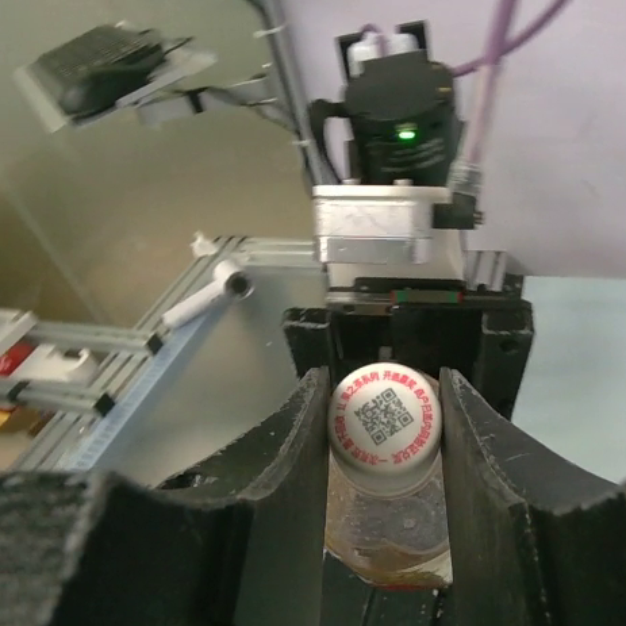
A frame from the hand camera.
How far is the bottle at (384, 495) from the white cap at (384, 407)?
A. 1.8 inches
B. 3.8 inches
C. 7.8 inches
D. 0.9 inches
D. 0.9 inches

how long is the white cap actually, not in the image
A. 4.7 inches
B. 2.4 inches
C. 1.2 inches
C. 1.2 inches

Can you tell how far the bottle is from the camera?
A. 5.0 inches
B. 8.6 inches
A. 5.0 inches

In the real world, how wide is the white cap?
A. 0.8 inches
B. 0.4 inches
A. 0.8 inches

